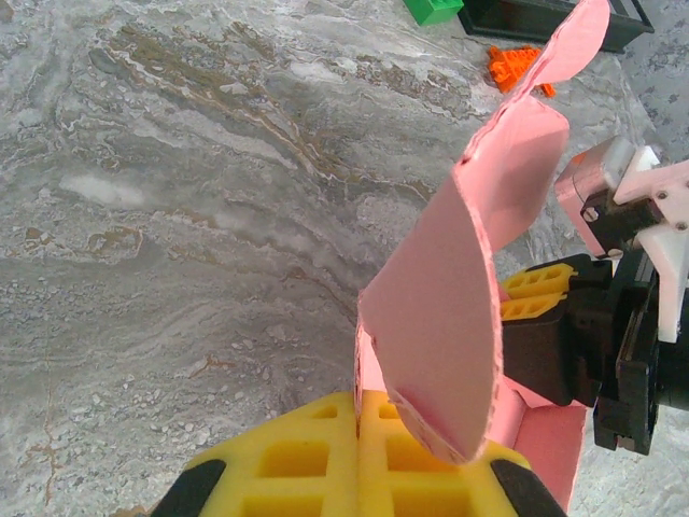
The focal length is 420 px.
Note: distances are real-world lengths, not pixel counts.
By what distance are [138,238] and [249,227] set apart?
54mm

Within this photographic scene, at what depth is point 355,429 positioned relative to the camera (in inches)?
2.85

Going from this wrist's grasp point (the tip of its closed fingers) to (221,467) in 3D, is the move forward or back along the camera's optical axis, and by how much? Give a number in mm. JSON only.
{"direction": "back", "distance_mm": 32}

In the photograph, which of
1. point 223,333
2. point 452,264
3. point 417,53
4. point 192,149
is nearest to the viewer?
point 452,264

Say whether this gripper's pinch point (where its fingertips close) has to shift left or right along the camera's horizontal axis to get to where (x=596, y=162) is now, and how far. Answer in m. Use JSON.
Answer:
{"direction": "right", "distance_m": 0.096}

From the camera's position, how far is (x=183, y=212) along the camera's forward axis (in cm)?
20.7

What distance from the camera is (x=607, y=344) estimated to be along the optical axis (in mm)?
186

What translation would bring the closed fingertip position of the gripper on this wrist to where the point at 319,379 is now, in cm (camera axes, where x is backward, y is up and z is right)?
(-12.3, -2.7, -1.7)

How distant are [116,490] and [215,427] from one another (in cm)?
4.2

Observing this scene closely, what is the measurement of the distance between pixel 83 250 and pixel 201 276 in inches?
1.98

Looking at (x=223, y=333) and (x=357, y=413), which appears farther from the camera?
(x=223, y=333)

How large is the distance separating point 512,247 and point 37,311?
0.303 m

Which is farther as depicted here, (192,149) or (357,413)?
(192,149)

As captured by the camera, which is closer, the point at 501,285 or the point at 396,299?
the point at 396,299

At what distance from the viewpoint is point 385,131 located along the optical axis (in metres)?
0.299

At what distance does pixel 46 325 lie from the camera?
165 mm

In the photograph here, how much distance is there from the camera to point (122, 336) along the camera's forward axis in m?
0.178

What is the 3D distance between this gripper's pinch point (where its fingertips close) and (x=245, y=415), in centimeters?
11.7

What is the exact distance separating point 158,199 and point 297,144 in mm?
90

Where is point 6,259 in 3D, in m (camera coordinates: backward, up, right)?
(-0.166, 0.000, -0.136)

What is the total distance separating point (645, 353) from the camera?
16.6 cm

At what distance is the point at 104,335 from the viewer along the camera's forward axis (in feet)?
0.573

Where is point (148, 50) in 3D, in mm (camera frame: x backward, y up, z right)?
(-225, 112, -108)

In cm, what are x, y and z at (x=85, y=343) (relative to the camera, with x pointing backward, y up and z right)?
(-17.0, -3.4, -10.7)

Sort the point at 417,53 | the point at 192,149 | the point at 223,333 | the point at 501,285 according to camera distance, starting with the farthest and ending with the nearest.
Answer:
the point at 417,53 > the point at 501,285 > the point at 192,149 > the point at 223,333

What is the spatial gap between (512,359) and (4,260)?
0.775 feet

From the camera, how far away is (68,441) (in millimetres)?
158
